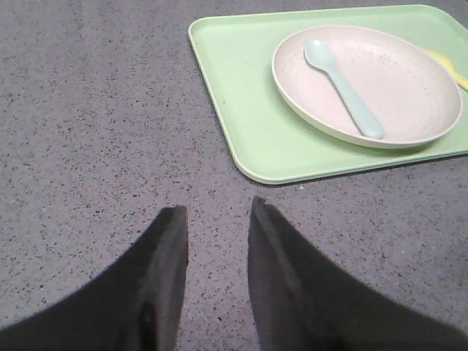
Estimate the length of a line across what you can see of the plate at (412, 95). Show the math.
Real span ≈ 19.2 cm
Edge pixels: (272, 60), (460, 114)
Span in pixels = √((460 − 272)² + (114 − 60)²) = 196 px
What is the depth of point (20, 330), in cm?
6.0
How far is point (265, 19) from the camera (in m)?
0.53
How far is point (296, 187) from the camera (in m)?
0.35
